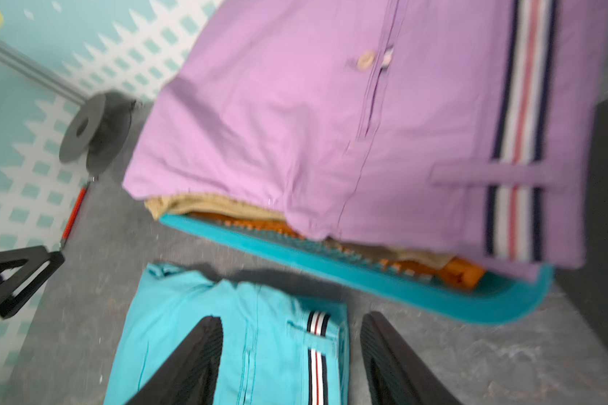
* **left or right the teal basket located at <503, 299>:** Right.
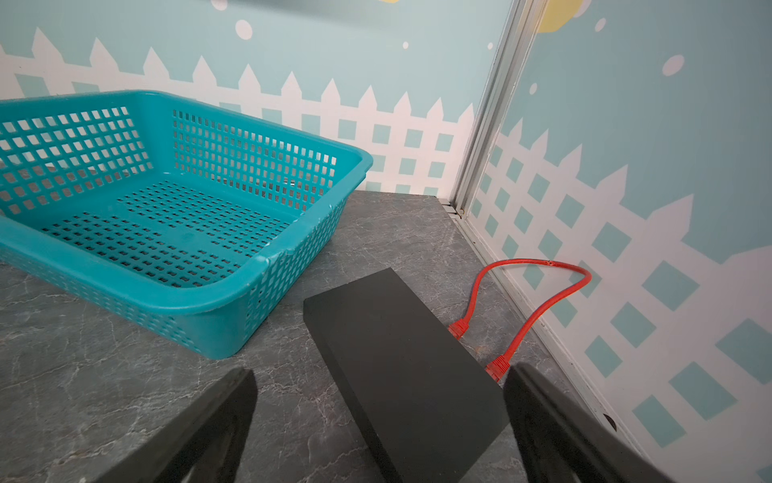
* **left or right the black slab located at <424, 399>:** Right.
